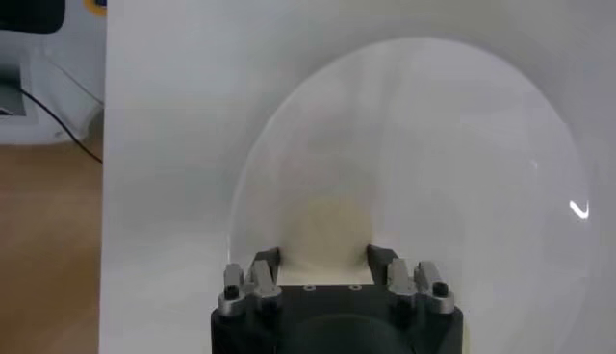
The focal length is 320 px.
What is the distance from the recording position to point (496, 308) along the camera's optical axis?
0.931 ft

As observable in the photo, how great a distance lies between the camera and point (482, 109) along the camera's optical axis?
0.868 ft

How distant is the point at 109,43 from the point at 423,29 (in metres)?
0.246

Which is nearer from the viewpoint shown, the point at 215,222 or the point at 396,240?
the point at 215,222

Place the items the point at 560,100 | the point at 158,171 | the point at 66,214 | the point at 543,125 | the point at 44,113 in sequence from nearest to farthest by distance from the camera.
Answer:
the point at 158,171 < the point at 543,125 < the point at 560,100 < the point at 44,113 < the point at 66,214

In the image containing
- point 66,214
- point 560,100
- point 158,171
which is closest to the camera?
point 158,171

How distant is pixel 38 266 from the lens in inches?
37.05

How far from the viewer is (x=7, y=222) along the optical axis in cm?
91.5

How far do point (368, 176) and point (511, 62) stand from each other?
0.577 feet

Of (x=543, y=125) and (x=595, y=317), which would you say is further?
(x=595, y=317)

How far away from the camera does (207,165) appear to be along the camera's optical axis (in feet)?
0.789

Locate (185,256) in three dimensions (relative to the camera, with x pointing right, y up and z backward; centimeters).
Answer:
(-9.5, -5.6, -24.0)

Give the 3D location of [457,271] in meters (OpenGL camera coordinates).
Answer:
(0.131, -0.079, -0.281)

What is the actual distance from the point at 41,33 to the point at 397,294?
33.82 inches

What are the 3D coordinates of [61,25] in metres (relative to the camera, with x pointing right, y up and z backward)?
(-0.523, 0.330, -0.659)

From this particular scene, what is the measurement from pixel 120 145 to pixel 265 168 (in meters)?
0.107

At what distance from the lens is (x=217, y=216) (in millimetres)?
244

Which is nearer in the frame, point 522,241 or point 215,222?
point 215,222

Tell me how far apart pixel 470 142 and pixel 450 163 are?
0.081 ft

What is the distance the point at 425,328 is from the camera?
138 millimetres

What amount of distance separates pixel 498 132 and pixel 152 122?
0.281m

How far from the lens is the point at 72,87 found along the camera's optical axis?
689mm

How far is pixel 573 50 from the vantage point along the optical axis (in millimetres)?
302
